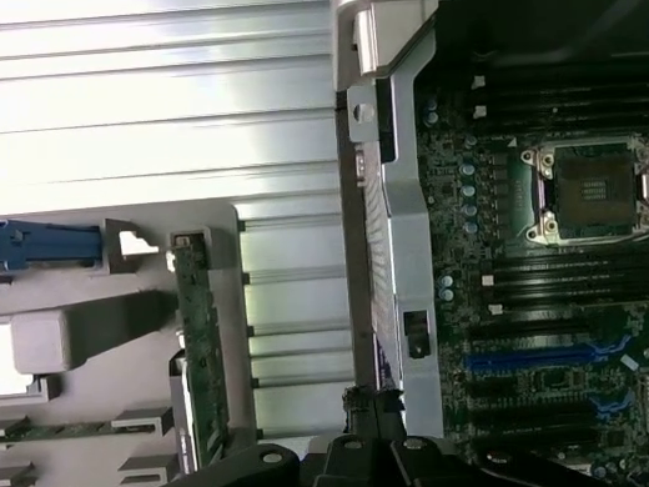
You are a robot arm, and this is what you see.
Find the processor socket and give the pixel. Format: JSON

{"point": [590, 189]}

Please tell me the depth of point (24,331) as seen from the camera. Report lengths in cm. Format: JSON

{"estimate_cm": 22.8}

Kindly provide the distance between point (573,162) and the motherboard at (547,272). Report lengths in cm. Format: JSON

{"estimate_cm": 8.1}

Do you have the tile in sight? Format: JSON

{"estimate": false}

